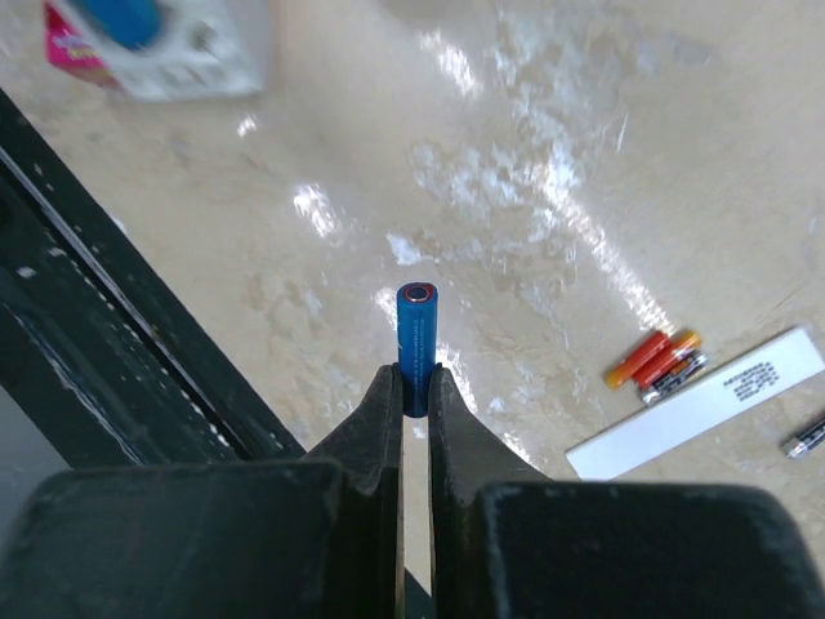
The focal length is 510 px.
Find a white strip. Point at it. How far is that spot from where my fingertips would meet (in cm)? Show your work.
Where the fingertips would meet: pixel (417, 378), depth ≈ 14.9 cm
White strip: pixel (789, 357), depth ≈ 28.2 cm
Ahead = object depth - fingertip depth = 28.2 - 14.9 = 13.3 cm
Right of the fingertips ≈ 20.8 cm
Down from the fingertips ≈ 0.5 cm
Total distance = √(ahead² + right² + down²) = √(13.3² + 20.8² + 0.5²) = 24.7 cm
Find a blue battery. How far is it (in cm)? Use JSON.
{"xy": [417, 299], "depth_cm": 12.2}
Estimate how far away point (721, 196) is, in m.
0.279
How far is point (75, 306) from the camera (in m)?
0.349
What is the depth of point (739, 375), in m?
0.288
